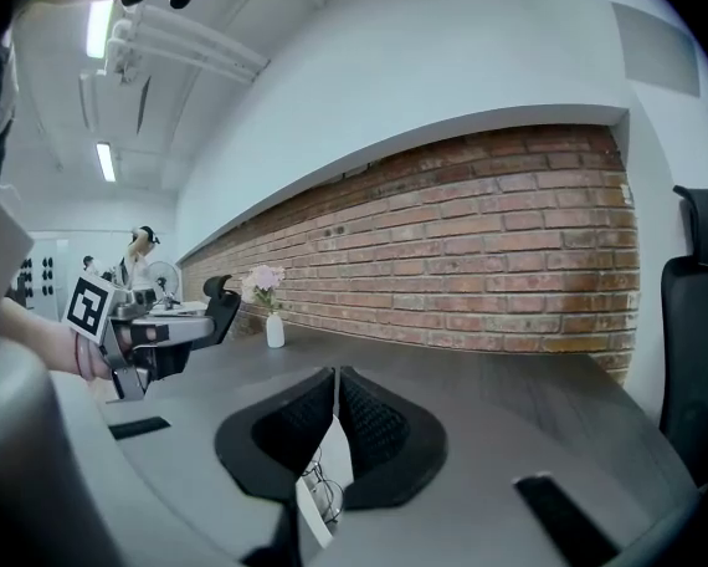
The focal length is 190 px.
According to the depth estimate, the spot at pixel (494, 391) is 12.8 inches from the camera.
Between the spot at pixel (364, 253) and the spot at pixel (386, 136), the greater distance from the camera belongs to the spot at pixel (364, 253).
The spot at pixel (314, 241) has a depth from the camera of 34.0 inches.
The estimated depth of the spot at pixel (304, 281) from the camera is 36.2 inches.
